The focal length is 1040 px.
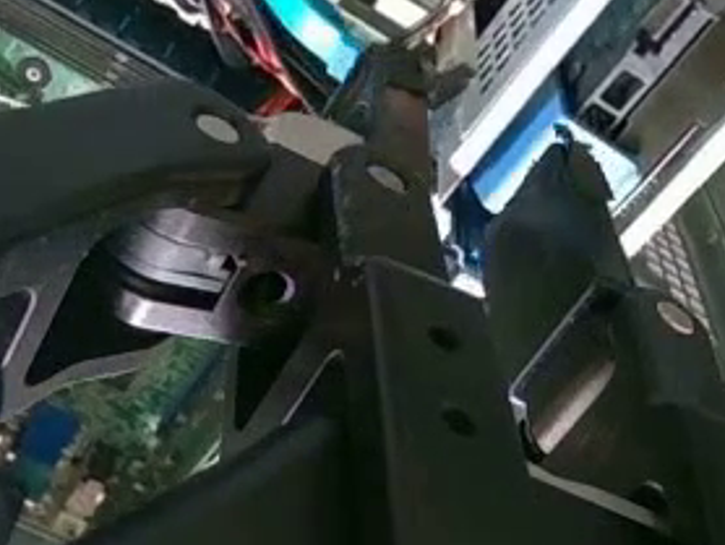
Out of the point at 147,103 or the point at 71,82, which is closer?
the point at 147,103

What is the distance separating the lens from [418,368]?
0.085 meters

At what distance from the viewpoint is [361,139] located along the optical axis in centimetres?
13.1

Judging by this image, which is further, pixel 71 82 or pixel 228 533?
pixel 71 82

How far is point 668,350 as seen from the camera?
113 mm

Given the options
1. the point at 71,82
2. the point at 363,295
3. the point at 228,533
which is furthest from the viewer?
the point at 71,82

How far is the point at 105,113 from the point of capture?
4.03 inches

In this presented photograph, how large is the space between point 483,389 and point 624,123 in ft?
0.437

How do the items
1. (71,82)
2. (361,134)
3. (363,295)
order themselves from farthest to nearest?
(71,82)
(361,134)
(363,295)

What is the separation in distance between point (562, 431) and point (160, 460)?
0.356 meters

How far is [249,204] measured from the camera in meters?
0.110

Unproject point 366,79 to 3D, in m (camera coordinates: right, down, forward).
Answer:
(0.001, -0.027, 0.146)

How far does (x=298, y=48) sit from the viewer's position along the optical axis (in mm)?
280

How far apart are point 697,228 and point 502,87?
122 millimetres

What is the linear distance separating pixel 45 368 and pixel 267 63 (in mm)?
208

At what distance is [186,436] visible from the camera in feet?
1.413

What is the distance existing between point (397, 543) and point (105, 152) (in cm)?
4.8

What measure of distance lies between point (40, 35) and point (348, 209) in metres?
0.263

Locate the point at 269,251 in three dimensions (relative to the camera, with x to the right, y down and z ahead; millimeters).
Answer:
(-10, -2, 109)

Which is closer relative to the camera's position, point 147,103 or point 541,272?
point 147,103

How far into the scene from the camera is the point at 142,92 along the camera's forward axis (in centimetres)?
10.9

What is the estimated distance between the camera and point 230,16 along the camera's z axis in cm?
28.7

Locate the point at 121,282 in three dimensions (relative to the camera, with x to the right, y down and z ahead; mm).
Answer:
(-24, 1, 105)
